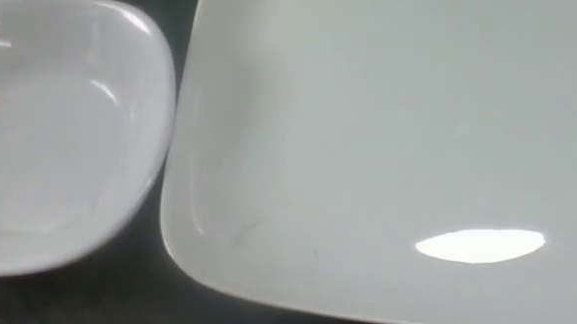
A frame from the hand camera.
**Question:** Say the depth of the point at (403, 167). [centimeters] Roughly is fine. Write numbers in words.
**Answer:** thirty-seven centimetres

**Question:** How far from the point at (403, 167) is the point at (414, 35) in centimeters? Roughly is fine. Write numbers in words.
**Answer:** six centimetres

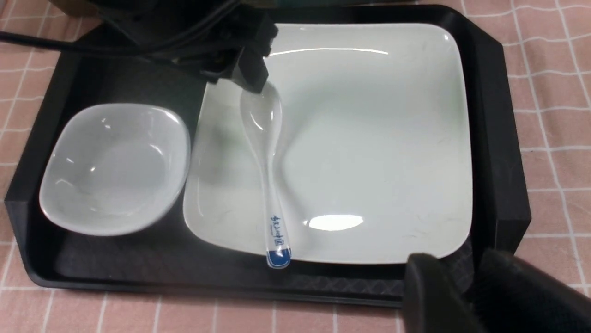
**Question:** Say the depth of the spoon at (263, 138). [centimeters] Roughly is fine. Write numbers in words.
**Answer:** thirty-eight centimetres

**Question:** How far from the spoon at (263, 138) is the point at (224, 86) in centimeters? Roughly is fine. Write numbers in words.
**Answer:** seven centimetres

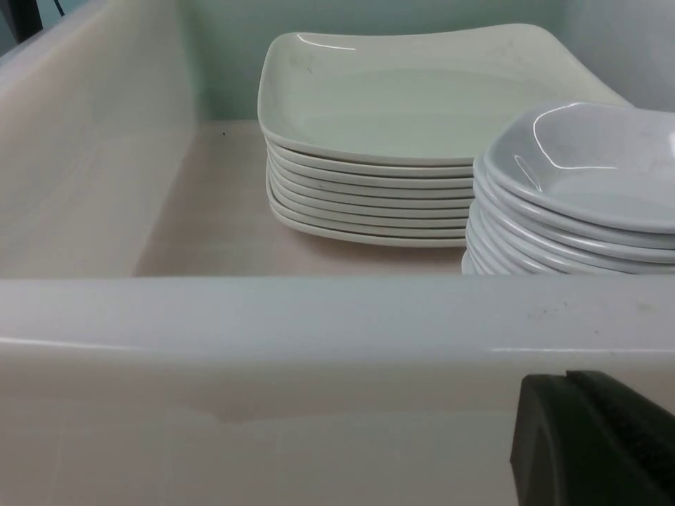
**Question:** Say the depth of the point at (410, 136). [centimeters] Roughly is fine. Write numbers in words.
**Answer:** forty-five centimetres

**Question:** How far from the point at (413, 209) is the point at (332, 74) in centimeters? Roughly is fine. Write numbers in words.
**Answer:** twenty centimetres

